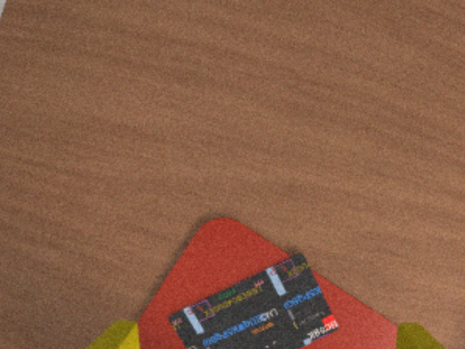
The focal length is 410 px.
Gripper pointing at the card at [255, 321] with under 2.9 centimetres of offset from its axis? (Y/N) N
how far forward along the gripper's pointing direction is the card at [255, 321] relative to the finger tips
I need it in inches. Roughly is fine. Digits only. 4
